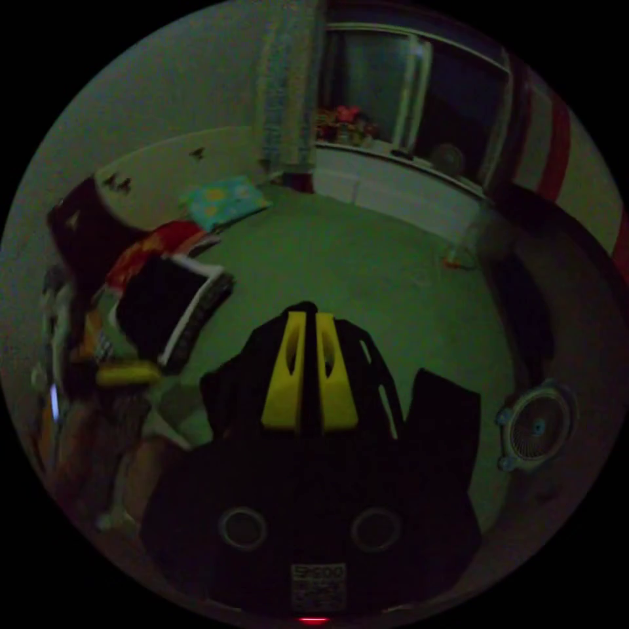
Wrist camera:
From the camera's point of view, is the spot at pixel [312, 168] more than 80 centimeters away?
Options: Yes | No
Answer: Yes
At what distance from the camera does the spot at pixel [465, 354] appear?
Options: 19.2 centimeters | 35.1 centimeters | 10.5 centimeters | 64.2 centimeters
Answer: 64.2 centimeters
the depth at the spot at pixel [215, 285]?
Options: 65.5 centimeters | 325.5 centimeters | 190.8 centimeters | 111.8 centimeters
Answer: 65.5 centimeters
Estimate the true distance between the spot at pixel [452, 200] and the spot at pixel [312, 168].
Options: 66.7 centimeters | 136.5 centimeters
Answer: 136.5 centimeters
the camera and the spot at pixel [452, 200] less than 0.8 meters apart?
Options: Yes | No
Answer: No
